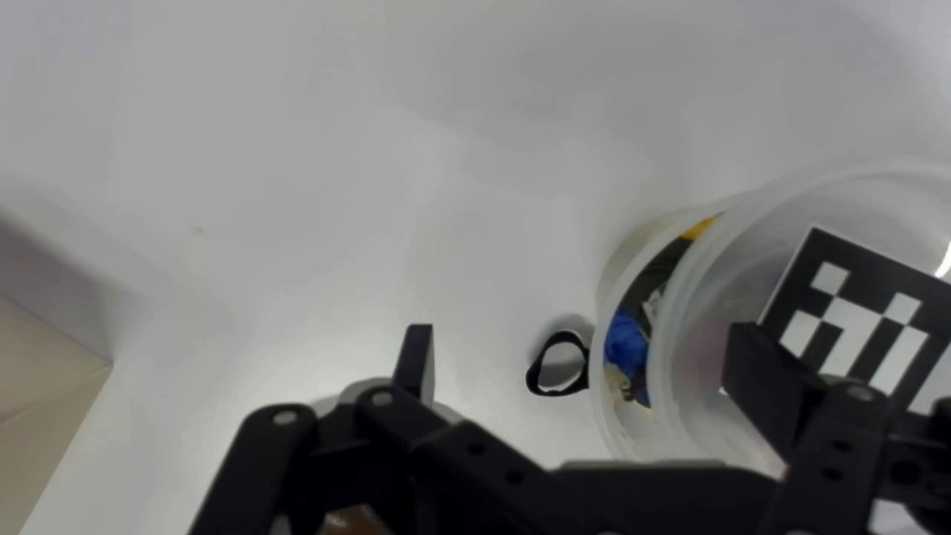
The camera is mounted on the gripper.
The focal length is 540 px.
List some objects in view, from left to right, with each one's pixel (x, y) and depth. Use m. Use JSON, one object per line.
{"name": "cardboard box", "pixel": [49, 381], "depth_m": 0.232}
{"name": "black ring", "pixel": [533, 374], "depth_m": 0.252}

